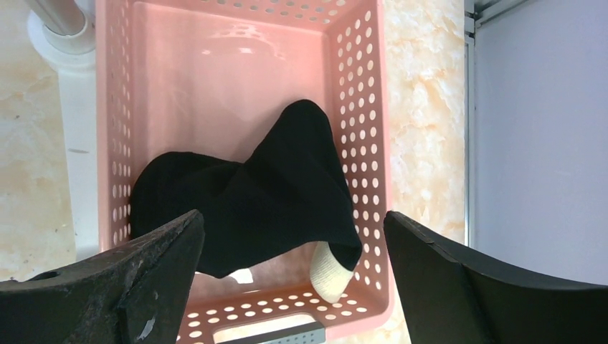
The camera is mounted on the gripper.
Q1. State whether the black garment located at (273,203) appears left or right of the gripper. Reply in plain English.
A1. Compared with the jaws, the black garment located at (273,203) is off to the left.

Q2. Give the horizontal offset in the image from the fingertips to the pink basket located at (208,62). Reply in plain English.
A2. The sideways correction needed to align the end effector with the pink basket is 85 mm left.

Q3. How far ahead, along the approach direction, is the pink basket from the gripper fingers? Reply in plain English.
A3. For the fingertips to be even with the pink basket, the arm must advance 184 mm.

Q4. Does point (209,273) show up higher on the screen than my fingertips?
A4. No.

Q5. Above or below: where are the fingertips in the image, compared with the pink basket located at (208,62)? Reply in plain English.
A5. In the image, the fingertips are below the pink basket located at (208,62).

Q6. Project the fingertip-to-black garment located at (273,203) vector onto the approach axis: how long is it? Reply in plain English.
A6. The black garment located at (273,203) lies ahead of the gripper tips, along the gripper axis, by 49 mm.

